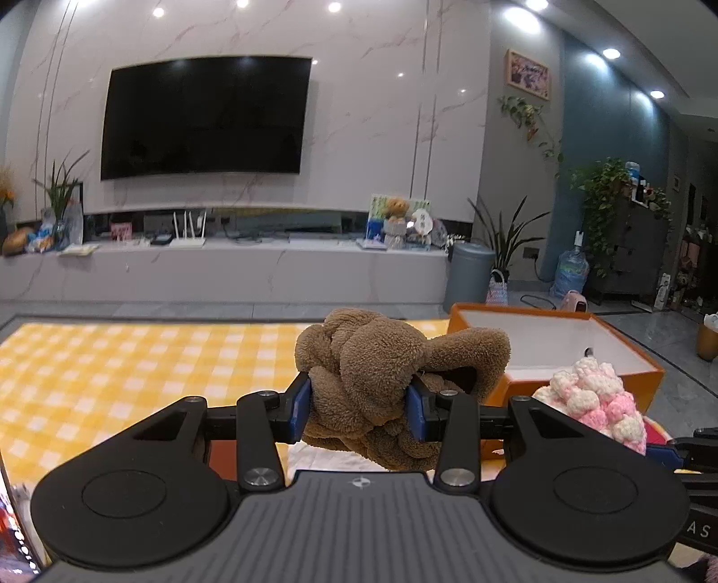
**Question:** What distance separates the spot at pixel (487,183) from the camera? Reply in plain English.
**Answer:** The depth of the spot at pixel (487,183) is 2.08m.

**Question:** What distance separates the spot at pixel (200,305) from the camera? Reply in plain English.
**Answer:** The depth of the spot at pixel (200,305) is 1.67m.

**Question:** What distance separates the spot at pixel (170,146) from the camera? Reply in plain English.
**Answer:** The depth of the spot at pixel (170,146) is 1.47m.

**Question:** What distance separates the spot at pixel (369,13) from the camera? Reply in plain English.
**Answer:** The depth of the spot at pixel (369,13) is 1.48m.

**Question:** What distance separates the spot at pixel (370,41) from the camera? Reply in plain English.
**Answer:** The depth of the spot at pixel (370,41) is 1.57m.

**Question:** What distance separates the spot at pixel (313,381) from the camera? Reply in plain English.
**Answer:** The depth of the spot at pixel (313,381) is 0.13m.

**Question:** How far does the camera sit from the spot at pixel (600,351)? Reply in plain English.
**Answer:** From the viewpoint of this photo, the spot at pixel (600,351) is 0.47m away.

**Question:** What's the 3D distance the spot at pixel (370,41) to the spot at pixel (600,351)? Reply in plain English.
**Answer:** From the spot at pixel (370,41) to the spot at pixel (600,351) it is 2.00m.

